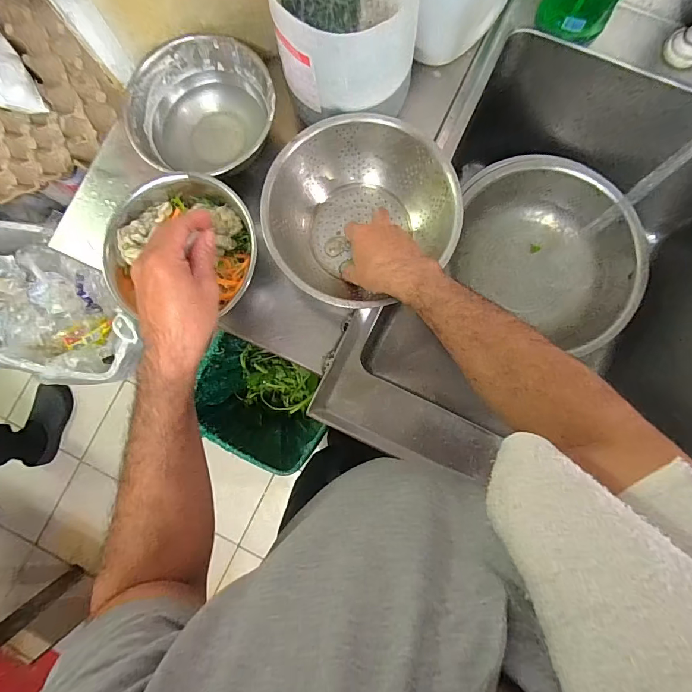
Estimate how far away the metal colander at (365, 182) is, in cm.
46.0
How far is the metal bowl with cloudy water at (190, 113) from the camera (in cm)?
48.5
